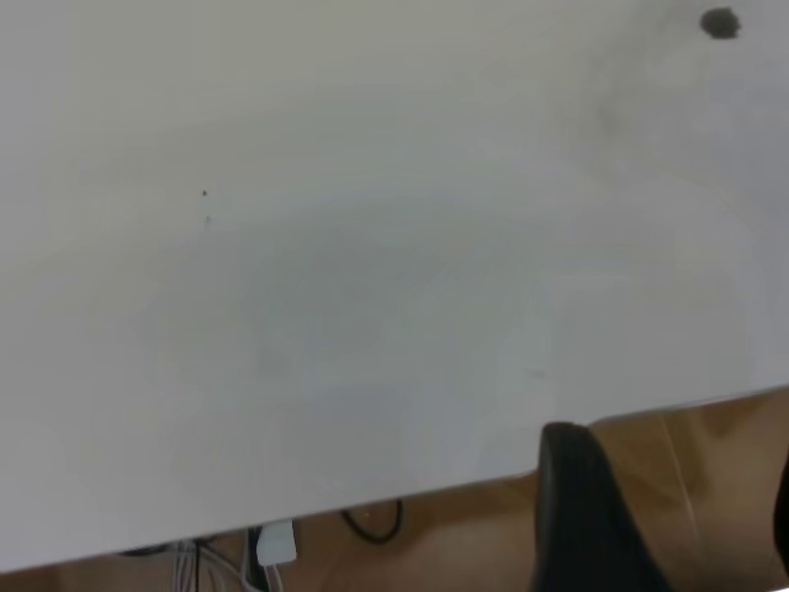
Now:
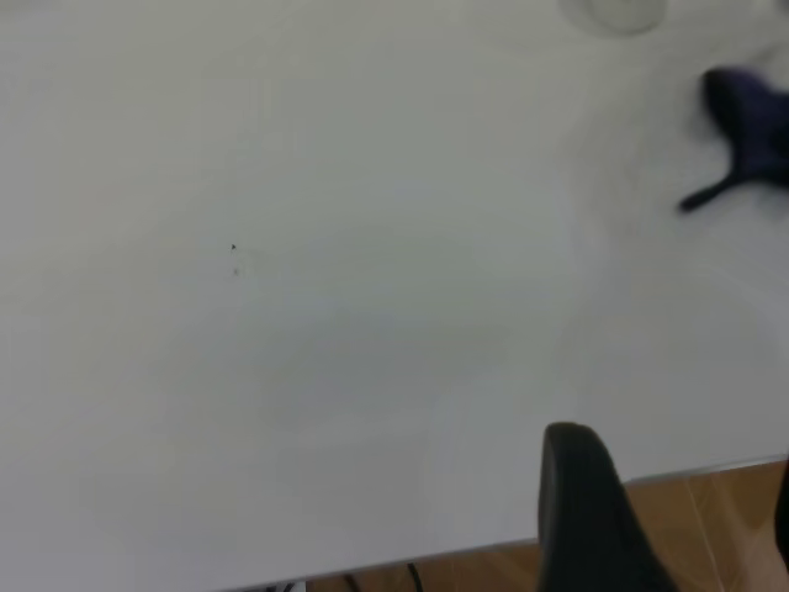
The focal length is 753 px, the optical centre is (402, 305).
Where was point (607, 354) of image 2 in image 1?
[586, 296]
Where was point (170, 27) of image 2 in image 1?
out of view
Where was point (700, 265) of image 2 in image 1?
[680, 205]
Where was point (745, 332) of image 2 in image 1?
[720, 272]
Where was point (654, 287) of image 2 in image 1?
[633, 229]
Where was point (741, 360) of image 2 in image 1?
[716, 300]
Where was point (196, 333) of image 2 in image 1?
[178, 280]
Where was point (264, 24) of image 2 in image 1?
out of view
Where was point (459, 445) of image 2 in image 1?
[442, 388]
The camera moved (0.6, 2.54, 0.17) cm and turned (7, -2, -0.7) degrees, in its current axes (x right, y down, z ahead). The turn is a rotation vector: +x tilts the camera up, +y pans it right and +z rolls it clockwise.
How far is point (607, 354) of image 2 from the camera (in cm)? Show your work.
Same point in image 1: (586, 296)
Lens distortion: small
With the camera's turn undone = (586, 296) rotated by (-7, 2, 0.7) degrees = (615, 391)
Disparity in y = 391 - 354 = 37 px
Pixels from centre = 391 - 305 = 86 px
Depth = (focal length × move down - pixels from centre × move ahead) / disparity = (753 × 2.54 - 86 × 0.17) / 37 = (1912.62 - 14.62) / 37 = 1898 / 37 = 51.3 cm
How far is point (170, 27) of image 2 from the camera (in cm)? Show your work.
Same point in image 1: out of view, so can't triangulate
Depth ≈ 64.8 cm
